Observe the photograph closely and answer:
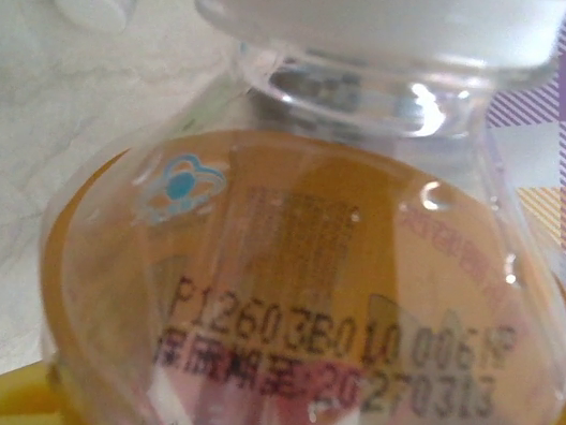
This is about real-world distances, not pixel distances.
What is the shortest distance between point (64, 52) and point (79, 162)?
0.213 feet

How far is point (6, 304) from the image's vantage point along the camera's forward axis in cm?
21.7

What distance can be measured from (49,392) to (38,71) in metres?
0.215

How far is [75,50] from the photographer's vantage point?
0.245m

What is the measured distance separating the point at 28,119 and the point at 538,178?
0.611 metres

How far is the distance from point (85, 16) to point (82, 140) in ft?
0.230

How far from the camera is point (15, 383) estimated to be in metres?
0.068

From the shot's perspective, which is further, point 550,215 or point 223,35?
point 550,215

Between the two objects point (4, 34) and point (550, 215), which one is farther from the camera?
point (550, 215)

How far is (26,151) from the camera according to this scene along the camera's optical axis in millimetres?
223

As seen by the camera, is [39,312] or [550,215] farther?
[550,215]

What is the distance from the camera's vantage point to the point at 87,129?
253 millimetres

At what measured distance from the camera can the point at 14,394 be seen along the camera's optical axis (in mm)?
65

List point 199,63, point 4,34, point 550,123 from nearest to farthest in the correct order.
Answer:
1. point 4,34
2. point 199,63
3. point 550,123

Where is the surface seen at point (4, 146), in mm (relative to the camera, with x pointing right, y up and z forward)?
(-145, 34, 214)

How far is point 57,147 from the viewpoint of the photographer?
0.238 m

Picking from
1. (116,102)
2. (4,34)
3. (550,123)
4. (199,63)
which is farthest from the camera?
(550,123)

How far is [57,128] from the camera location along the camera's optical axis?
0.779 feet

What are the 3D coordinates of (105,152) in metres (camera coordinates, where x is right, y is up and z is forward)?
(-0.113, 0.038, 0.264)

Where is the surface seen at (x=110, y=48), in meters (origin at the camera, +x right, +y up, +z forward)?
(-0.111, 0.106, 0.266)

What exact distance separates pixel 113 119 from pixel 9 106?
2.49 inches

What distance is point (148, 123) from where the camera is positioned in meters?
0.293

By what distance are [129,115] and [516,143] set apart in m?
0.536
